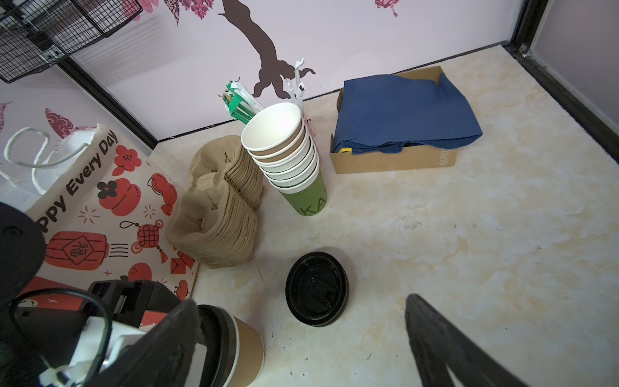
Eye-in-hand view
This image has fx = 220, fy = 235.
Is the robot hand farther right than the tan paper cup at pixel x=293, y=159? Yep.
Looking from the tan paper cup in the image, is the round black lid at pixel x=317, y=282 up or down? Down.
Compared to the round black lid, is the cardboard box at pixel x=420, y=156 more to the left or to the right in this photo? Right.
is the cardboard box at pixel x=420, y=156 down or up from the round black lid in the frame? Up.
